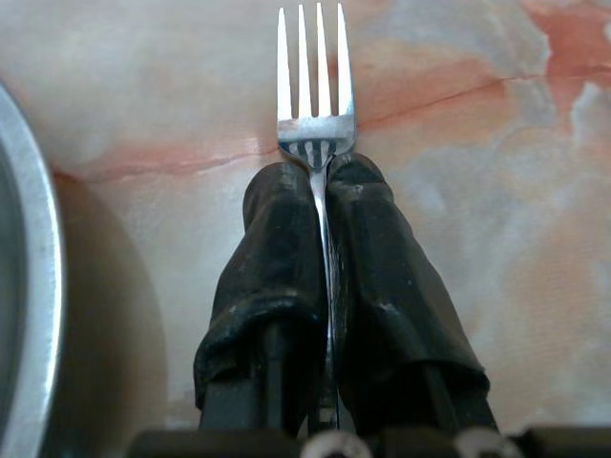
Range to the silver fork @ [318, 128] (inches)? about 4.3 inches
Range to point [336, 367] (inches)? about 2.7 inches
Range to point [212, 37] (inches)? about 5.1 inches
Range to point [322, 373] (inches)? about 2.7 inches
